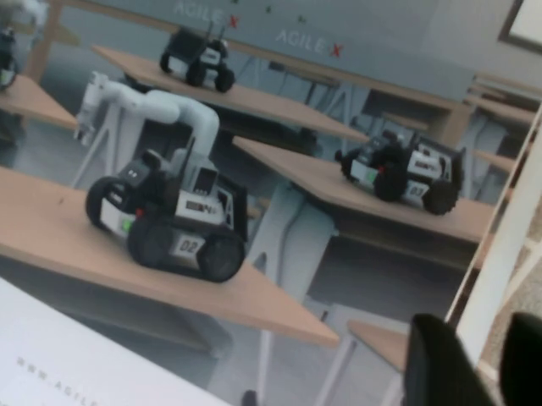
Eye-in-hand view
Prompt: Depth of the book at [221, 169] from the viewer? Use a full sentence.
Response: The depth of the book at [221, 169] is 186mm.

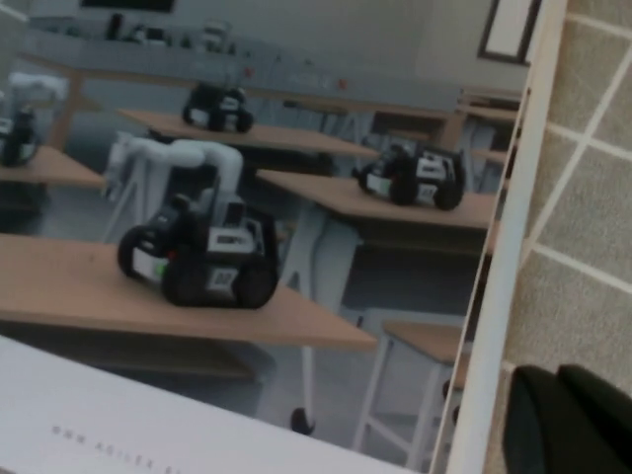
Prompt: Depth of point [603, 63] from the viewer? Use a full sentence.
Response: The depth of point [603, 63] is 207mm.

